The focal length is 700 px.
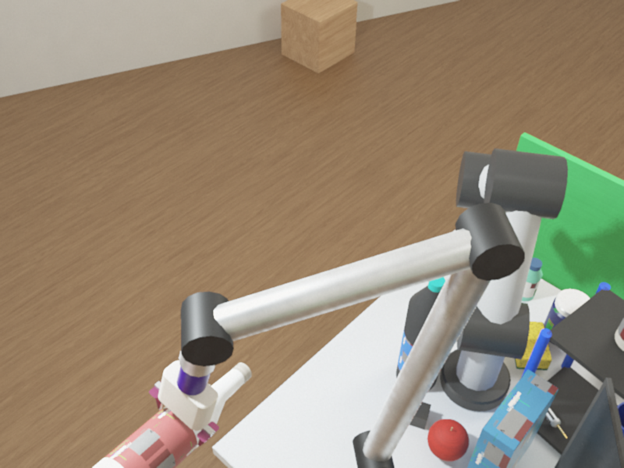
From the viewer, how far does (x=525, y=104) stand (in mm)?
3238

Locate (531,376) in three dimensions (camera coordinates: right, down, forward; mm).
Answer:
(394, 256, 1249)

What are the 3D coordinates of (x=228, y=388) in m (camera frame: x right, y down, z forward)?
(-0.130, 0.240, 1.079)

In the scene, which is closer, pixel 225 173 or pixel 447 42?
pixel 225 173

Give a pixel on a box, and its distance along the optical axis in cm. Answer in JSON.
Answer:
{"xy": [514, 423], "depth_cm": 118.2}

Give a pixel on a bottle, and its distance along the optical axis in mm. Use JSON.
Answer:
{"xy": [170, 432], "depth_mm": 975}

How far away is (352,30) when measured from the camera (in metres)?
3.420

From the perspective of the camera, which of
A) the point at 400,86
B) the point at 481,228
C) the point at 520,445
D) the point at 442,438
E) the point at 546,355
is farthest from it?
the point at 400,86

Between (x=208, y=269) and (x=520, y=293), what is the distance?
1.442m

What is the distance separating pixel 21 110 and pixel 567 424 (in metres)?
2.702

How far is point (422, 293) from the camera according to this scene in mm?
1290

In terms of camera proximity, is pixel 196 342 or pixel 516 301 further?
pixel 516 301

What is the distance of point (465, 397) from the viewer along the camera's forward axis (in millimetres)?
1410

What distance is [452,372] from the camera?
1.451 meters

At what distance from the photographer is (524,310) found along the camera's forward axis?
1.295m

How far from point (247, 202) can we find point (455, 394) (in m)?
1.506

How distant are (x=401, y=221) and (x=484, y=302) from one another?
1414mm

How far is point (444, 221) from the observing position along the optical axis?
268.6 cm

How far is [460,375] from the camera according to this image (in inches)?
56.22
